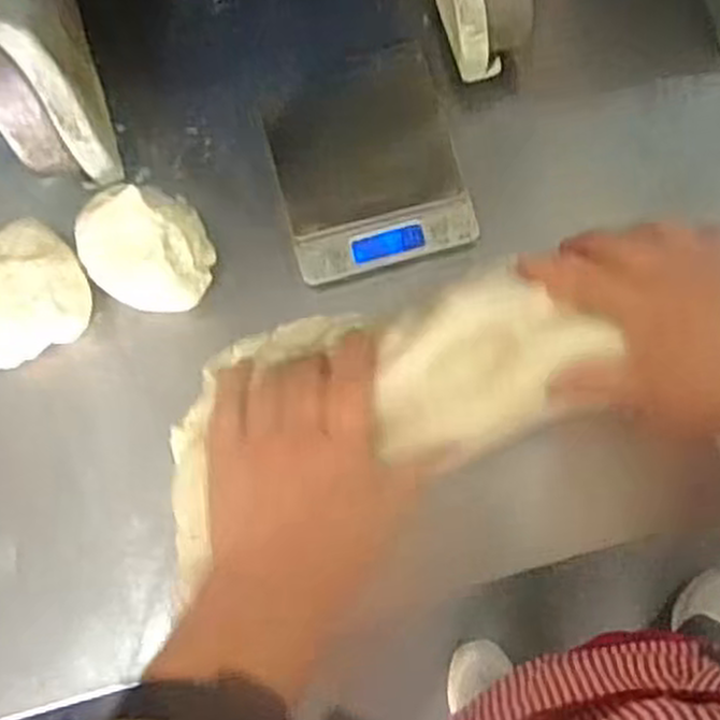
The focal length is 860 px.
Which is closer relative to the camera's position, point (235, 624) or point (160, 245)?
point (235, 624)

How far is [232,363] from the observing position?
459 millimetres

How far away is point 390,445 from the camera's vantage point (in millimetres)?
415

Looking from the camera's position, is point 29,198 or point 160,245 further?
point 29,198

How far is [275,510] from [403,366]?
91 mm

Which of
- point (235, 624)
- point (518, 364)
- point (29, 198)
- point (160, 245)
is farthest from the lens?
point (29, 198)

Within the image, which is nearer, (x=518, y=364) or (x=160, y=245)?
(x=518, y=364)

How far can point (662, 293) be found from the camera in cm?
41.0

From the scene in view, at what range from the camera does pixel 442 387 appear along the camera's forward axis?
1.373 feet

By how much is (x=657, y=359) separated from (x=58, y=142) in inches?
12.94

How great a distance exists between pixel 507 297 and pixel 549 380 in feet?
0.153

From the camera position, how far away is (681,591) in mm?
1150

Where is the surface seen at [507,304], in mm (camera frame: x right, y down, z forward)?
(74, -25, 417)

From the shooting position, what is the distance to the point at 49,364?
526mm

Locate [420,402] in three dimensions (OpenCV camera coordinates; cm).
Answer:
(3.2, 2.2, 41.7)

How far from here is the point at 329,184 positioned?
20.13 inches

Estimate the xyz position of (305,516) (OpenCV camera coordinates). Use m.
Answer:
(-0.023, 0.073, 0.395)

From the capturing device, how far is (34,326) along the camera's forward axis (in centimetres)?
50.1

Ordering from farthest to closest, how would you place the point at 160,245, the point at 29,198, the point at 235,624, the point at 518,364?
the point at 29,198, the point at 160,245, the point at 518,364, the point at 235,624

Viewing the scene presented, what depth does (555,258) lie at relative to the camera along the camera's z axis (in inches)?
17.39

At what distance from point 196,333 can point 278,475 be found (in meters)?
0.155

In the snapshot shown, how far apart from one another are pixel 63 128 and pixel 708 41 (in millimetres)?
378

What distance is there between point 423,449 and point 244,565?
102 mm
